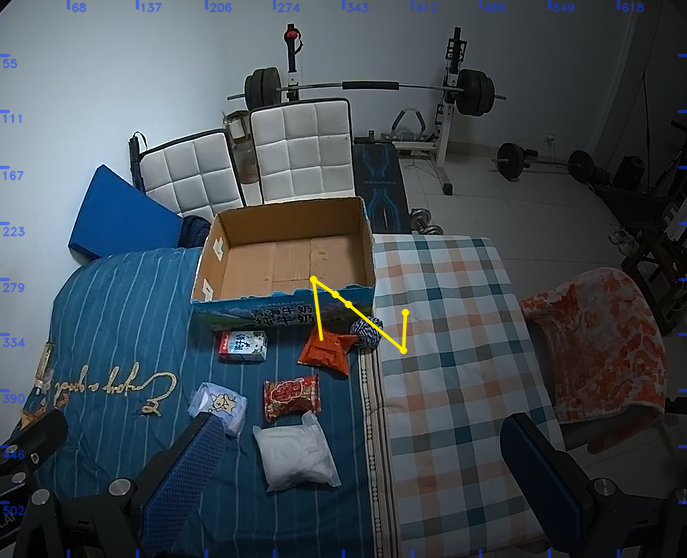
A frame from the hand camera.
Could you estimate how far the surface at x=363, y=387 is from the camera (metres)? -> 0.552
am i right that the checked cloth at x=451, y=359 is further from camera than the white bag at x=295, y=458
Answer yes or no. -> yes
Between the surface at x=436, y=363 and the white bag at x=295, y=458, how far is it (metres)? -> 0.301
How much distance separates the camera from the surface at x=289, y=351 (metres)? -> 0.604
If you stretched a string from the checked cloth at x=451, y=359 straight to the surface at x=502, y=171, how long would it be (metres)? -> 2.217
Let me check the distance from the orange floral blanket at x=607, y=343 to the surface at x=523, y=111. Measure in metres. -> 2.296
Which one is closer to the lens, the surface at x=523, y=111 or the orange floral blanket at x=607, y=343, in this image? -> orange floral blanket at x=607, y=343
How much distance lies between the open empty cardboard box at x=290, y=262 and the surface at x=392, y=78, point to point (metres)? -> 1.894
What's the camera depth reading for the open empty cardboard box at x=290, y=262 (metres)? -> 0.741
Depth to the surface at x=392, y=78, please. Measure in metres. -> 1.982
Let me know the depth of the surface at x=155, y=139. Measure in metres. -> 1.176
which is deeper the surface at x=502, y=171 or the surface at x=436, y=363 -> surface at x=502, y=171
